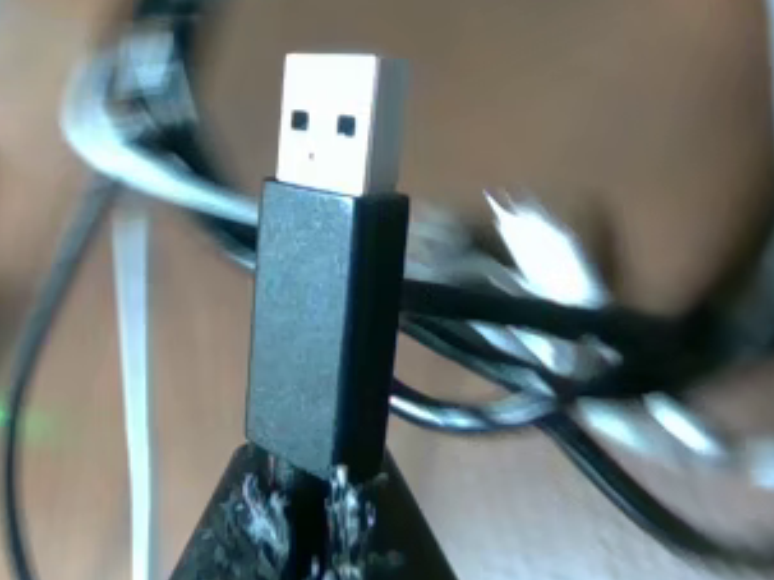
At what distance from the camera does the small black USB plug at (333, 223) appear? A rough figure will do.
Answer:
About 8 cm.
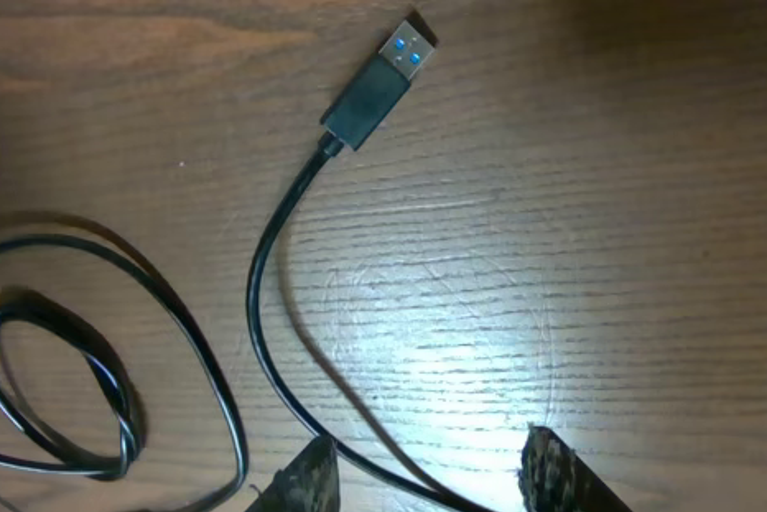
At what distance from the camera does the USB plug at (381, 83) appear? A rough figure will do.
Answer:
About 16 cm.
